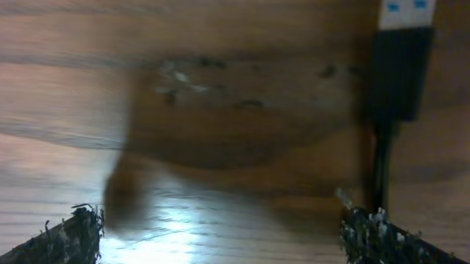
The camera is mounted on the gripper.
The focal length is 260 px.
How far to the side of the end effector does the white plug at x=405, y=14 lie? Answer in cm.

Right by 6.3 centimetres

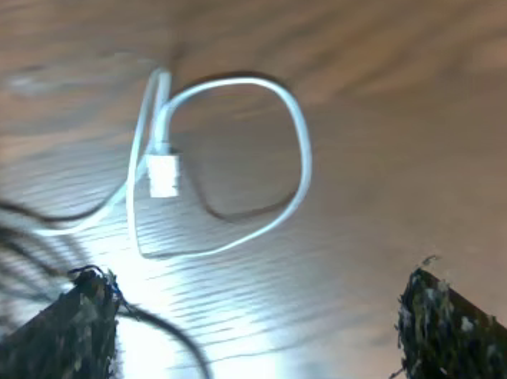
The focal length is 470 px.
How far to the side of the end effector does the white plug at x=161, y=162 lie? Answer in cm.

Left by 5.4 centimetres

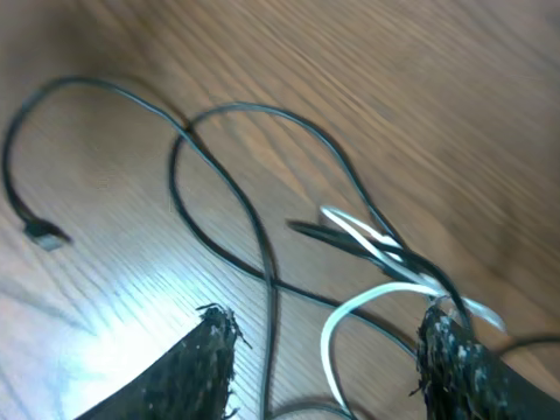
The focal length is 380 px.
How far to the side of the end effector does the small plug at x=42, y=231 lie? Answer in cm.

Left by 22.1 centimetres

